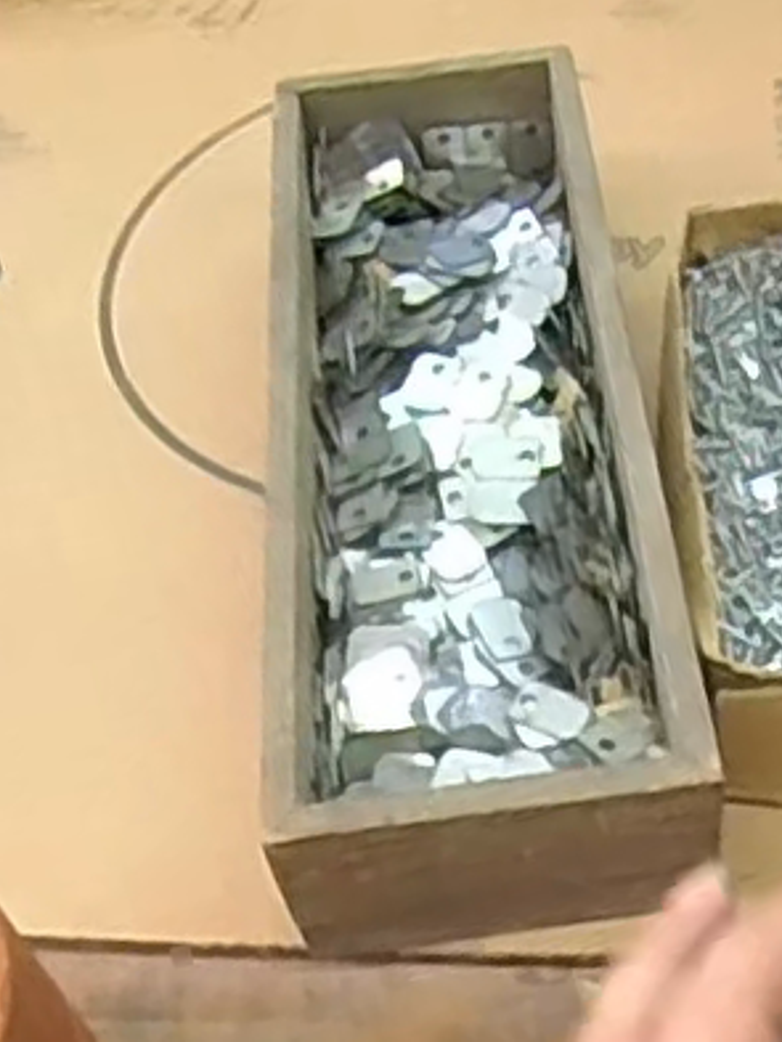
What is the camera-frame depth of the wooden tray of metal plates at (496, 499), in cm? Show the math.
Edges: (399, 66), (513, 933)
Real size across the line of sight: about 25.1 cm
Size in pixels = sqrt((513 - 399)^2 + (933 - 66)^2) = 874 px
Focal length: about 1510 px
Depth = focal length * real size / size in pixels = 1510 * 25.1 / 874 = 43.4 cm
